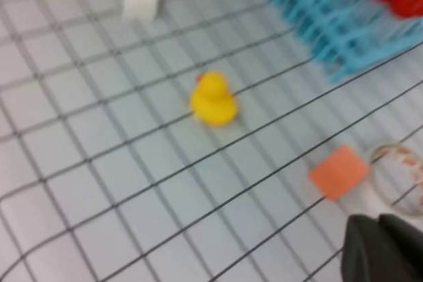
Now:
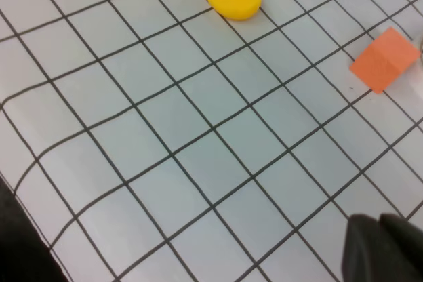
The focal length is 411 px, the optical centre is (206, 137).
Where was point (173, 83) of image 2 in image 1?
[151, 184]
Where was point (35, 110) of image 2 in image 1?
[25, 209]
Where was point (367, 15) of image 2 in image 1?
[328, 126]
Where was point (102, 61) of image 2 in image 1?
[92, 162]
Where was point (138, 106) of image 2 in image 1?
[119, 207]
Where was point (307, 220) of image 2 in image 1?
out of view
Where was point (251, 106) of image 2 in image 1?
[217, 209]
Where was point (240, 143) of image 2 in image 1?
[205, 245]
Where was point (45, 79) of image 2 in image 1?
[37, 178]
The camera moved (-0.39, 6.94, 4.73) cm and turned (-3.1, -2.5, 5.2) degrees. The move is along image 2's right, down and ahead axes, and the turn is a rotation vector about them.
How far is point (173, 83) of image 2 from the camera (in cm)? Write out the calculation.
Same point in image 1: (151, 184)
Lens distortion: small
Corrected for the turn = (151, 184) rotated by (3.1, 2.5, -5.2) degrees = (173, 165)
Parallax in y = 165 - 83 = 82 px
Pixels from centre = 165 - 137 = 28 px
Depth = (focal length · move down - pixels from centre · move ahead) / parallax = (411 · 6.94 - 28 · 4.73) / 82 = (2852.34 - 132.44) / 82 = 2719.9 / 82 = 33.2 cm
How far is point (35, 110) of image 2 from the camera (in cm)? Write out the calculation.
Same point in image 1: (25, 209)
Lens distortion: small
Corrected for the turn = (25, 209) rotated by (3.1, 2.5, -5.2) degrees = (54, 200)
Parallax in y = 200 - 110 = 90 px
Pixels from centre = 200 - 137 = 63 px
Depth = (focal length · move down - pixels from centre · move ahead) / parallax = (411 · 6.94 - 63 · 4.73) / 90 = (2852.34 - 297.99) / 90 = 2554.35 / 90 = 28.4 cm
